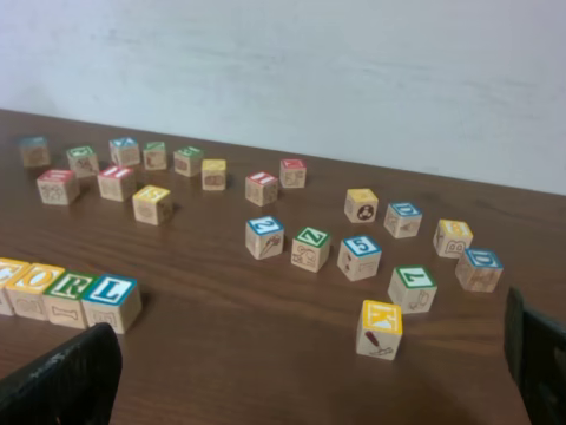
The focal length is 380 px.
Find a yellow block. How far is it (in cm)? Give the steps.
Location: (381, 313)
Edges: (362, 314), (401, 320)
Size in the image = √((401 - 362)² + (320 - 314)²) = 39 px
Actual size ≈ 3.0 cm
Distance = focal length · actual size / size in the image = 380 · 3.0 / 39 = 29.2 cm
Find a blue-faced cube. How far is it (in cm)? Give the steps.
Location: (480, 266)
Edges: (469, 291), (486, 251)
Size in the image = √((486 - 469)² + (291 - 251)²) = 43 px
Actual size ≈ 4.3 cm
Distance = focal length · actual size / size in the image = 380 · 4.3 / 43 = 38.0 cm
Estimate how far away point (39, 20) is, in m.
0.594
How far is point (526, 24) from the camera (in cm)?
49.2
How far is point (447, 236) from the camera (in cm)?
40.9
